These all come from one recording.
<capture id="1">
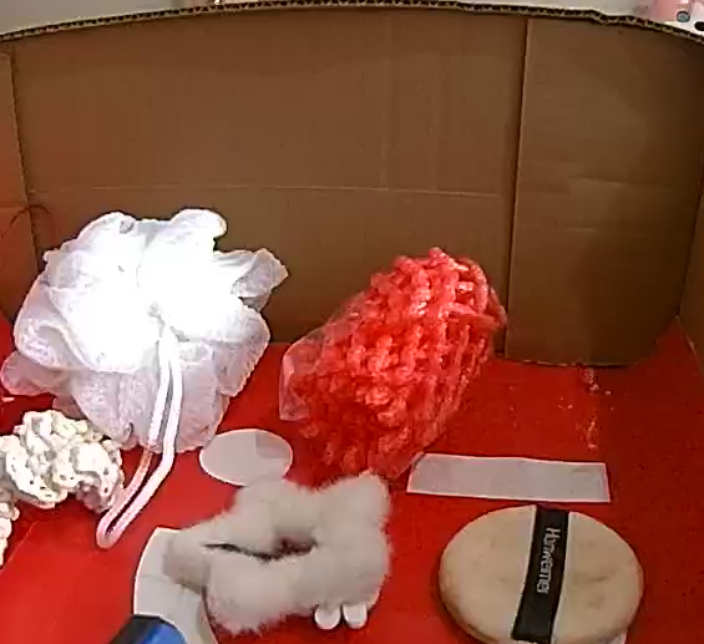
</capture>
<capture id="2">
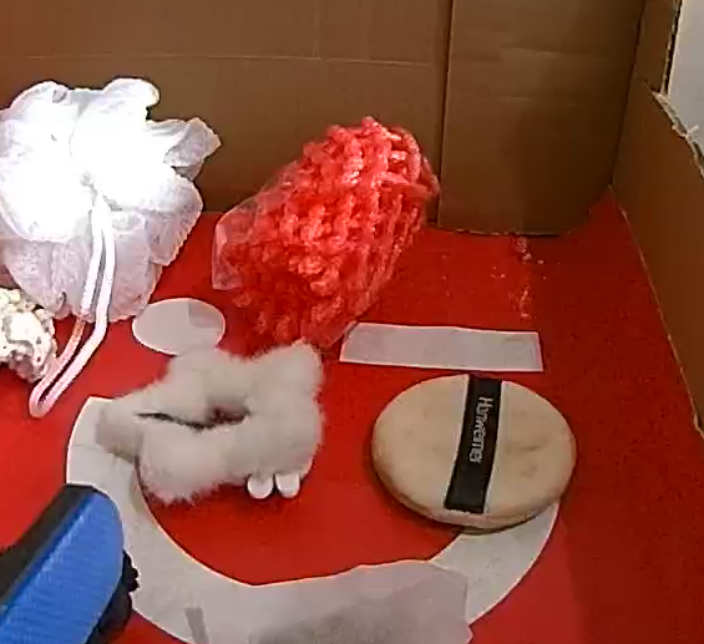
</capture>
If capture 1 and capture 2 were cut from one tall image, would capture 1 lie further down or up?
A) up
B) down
A)
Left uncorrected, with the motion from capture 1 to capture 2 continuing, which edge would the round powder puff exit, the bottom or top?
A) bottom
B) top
B)
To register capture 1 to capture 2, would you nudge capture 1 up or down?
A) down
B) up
B)
